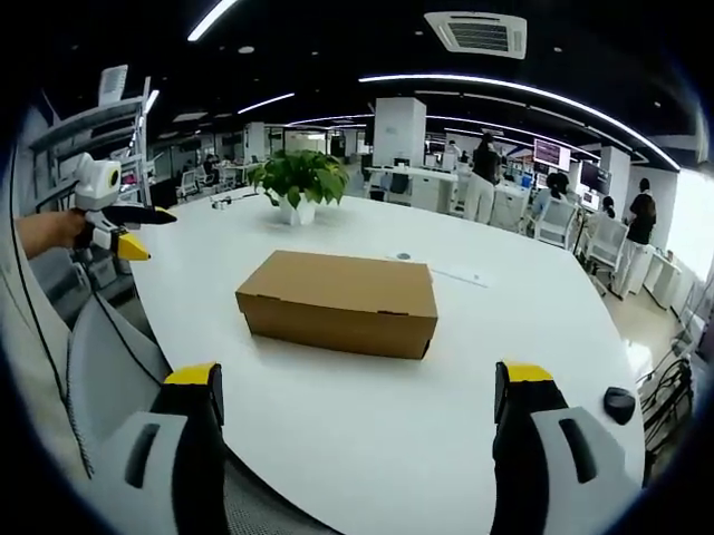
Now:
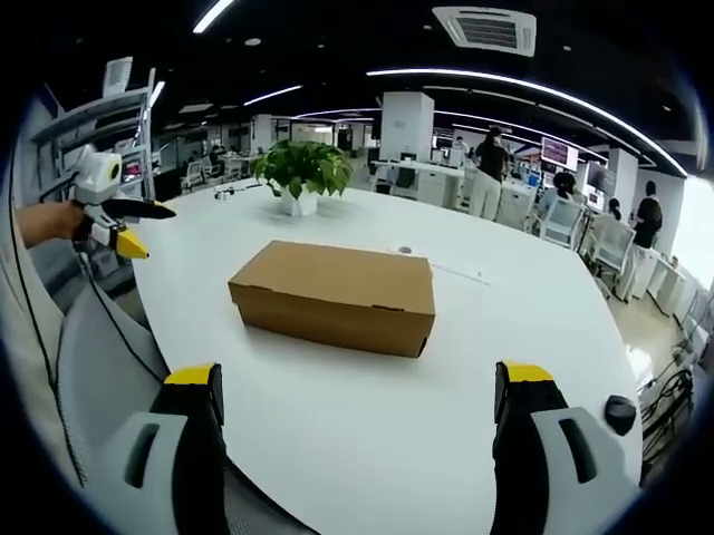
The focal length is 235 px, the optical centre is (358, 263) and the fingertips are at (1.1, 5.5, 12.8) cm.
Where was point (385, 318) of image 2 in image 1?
[389, 322]
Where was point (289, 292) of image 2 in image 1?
[296, 301]
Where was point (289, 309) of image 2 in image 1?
[296, 317]
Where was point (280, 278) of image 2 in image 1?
[286, 287]
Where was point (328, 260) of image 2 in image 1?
[332, 268]
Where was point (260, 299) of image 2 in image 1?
[267, 308]
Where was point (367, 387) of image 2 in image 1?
[373, 389]
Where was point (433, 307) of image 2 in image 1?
[435, 310]
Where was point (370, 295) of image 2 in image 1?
[375, 301]
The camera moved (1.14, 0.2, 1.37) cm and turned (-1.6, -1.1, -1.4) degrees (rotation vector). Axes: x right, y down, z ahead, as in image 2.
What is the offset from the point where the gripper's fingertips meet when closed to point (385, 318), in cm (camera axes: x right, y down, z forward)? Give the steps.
Match in image 1: (389, 322)
Lens distortion: small
With the camera's turn undone = (389, 322) rotated by (1.6, 1.1, 1.4) degrees = (392, 316)
Shift in x = 392 - 385 = 7 px, too small to triangulate
Estimated depth ≈ 28.7 cm
Right of the camera ≈ 3.4 cm
Down from the camera ≈ 6.9 cm
From the fingertips = (right, down, depth) - fingertips = (3.4, 6.9, 28.7) - (1.1, 5.5, 12.8) = (2.3, 1.4, 15.9) cm
If I closed now, would that point be between the fingertips? no
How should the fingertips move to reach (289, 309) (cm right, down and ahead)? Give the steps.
Match in image 1: (296, 317)
Lens distortion: small
With the camera's turn undone = (296, 317) rotated by (1.6, 1.1, 1.4) degrees = (300, 308)
Shift in x = 300 - 289 = 11 px
Pixels from centre = 300 - 358 = -58 px
Depth = (focal length × move right - pixels from centre × move ahead) / shift = (235 × 1.14 - (-58) × 1.37) / 11 = (267.9 - (-79.46)) / 11 = 347.36 / 11 = 31.6 cm
Right of the camera ≈ -9.7 cm
Down from the camera ≈ 6.5 cm
From the fingertips = (right, down, depth) - fingertips = (-9.7, 6.5, 31.6) - (1.1, 5.5, 12.8) = (-10.8, 1.0, 18.8) cm
If I closed now, would that point be between the fingertips? no
